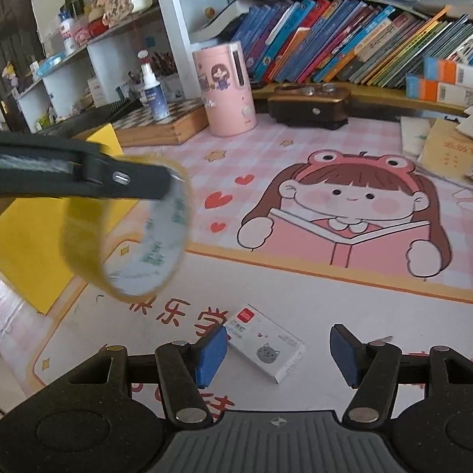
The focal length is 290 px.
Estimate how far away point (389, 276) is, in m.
0.221
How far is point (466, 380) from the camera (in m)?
0.068
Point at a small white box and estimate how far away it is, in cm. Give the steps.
Location: (260, 339)
Edges: (248, 358), (276, 323)
Size in pixels = sqrt((276 - 248)^2 + (358 - 323)^2) = 45 px
Real size ≈ 3.0 cm
Distance = focal length * real size / size in pixels = 290 * 3.0 / 45 = 19.3 cm
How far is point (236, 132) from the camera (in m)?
0.452
